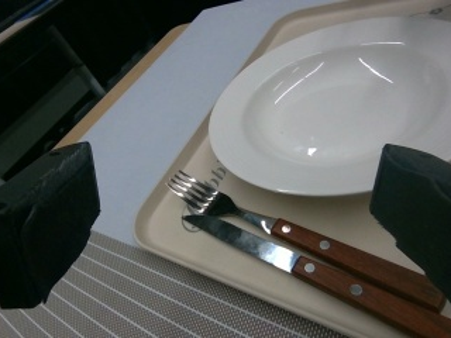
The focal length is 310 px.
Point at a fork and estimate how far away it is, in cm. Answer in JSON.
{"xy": [409, 285], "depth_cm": 15.5}
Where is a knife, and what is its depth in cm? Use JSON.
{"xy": [423, 323], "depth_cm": 14.2}
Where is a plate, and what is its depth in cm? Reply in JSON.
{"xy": [378, 80], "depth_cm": 27.8}
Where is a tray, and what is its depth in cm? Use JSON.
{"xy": [338, 216], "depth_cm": 20.7}
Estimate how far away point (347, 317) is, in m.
0.16
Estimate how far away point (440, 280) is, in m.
0.07
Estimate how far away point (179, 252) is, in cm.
23.8
